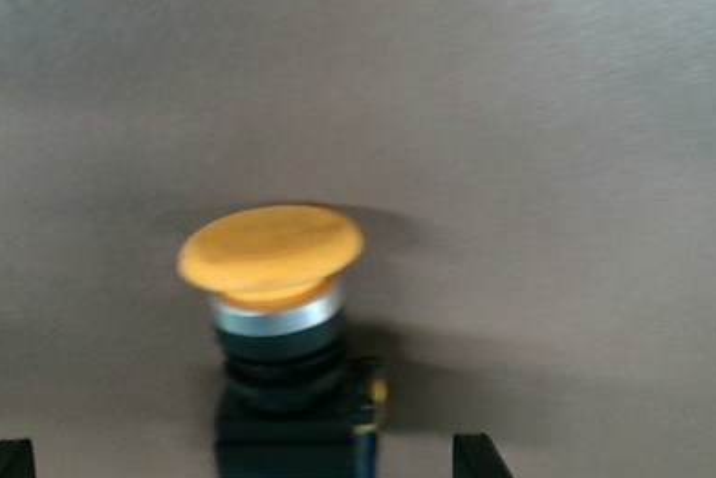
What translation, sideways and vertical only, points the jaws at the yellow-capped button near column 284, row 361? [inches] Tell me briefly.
Jog 0 in right and 1 in up.
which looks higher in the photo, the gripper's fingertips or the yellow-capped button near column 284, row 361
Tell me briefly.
The yellow-capped button near column 284, row 361 is higher in the photo.
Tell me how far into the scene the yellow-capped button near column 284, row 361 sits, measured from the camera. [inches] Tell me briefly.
Estimated at 6 in.
